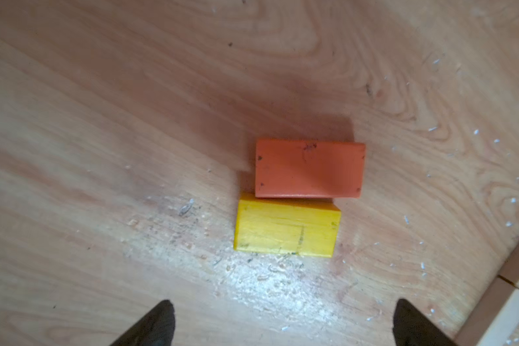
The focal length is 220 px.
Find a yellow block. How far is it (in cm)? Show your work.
Position in the image: (278, 226)
Edge pixels: (236, 221), (337, 230)
Apparent span = √((337 − 236)² + (230 − 221)²) = 101 px
Actual span ≈ 5.9 cm
Depth = focal length × actual span / apparent span = 220 × 5.9 / 101 = 12.9 cm
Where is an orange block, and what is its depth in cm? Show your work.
Position in the image: (300, 169)
Edge pixels: (255, 167), (362, 171)
Apparent span = √((362 − 255)² + (171 − 167)²) = 107 px
Actual span ≈ 6.0 cm
Depth = focal length × actual span / apparent span = 220 × 6.0 / 107 = 12.3 cm
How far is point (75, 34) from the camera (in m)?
0.103
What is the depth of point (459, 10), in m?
0.127
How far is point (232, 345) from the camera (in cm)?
15.3
